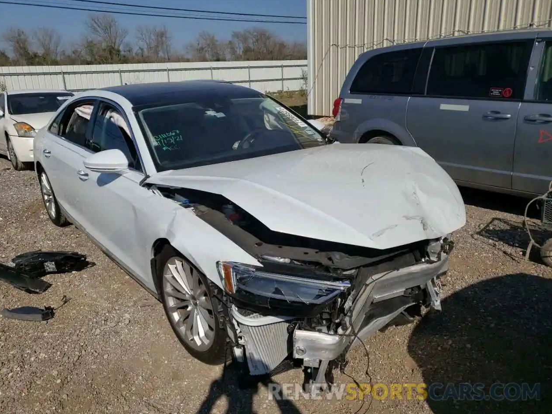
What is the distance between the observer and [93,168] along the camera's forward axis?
10.4 ft

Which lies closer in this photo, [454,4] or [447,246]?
[447,246]

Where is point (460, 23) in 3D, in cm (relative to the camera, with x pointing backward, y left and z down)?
(-919, -377, -375)

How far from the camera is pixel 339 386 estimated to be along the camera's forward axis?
2679 mm

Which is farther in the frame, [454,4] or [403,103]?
[454,4]

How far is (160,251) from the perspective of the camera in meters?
2.97

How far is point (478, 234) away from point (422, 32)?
677 centimetres

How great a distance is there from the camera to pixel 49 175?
193 inches

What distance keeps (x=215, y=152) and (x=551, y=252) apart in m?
2.98

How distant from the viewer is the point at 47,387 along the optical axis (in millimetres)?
2802

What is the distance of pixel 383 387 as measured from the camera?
267cm

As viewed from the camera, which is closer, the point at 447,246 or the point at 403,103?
the point at 447,246

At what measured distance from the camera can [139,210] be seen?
3080 mm

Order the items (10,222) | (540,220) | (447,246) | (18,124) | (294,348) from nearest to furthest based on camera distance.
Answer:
(294,348), (447,246), (540,220), (10,222), (18,124)

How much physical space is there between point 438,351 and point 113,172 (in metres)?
2.55

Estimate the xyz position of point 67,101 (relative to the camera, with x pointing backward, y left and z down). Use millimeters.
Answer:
(-4757, 2205, -1118)

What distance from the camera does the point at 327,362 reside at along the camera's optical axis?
7.63ft

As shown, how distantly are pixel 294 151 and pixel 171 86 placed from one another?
1.35 meters

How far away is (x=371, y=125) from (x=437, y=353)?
375 cm

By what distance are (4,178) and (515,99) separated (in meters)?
8.47

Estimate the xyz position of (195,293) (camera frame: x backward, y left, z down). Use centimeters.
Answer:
(-277, 50, 54)

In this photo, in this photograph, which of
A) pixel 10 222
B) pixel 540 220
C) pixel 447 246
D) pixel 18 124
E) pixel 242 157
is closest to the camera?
pixel 447 246

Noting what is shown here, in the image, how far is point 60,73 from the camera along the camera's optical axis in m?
24.1
